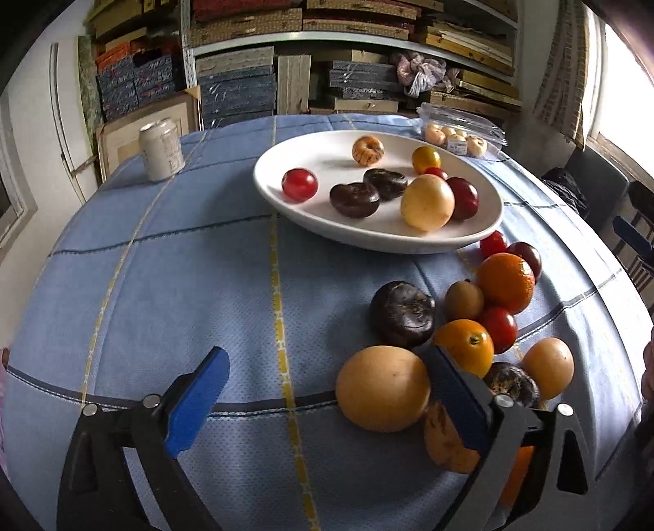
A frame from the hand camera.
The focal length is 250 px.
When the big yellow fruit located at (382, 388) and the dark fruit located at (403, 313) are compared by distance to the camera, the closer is the big yellow fruit.
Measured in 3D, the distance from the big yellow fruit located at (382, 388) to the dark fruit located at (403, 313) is 5 centimeters.
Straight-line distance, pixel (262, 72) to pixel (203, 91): 31 centimeters.
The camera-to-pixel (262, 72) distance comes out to 89 centimeters.
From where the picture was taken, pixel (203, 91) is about 88 centimeters away.
